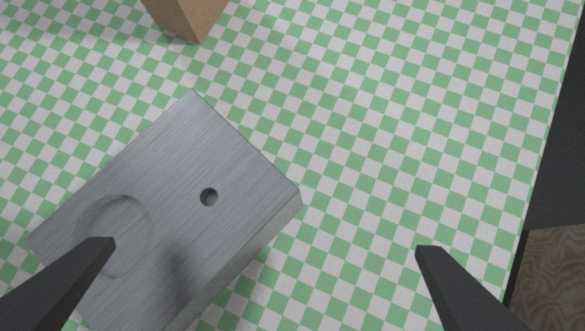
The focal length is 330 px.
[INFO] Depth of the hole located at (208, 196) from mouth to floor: 1 cm
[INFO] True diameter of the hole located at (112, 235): 3 cm
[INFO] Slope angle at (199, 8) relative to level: 90°
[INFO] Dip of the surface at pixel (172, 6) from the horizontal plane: 90°
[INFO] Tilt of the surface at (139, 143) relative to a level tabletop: 0°
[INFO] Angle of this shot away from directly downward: 15°
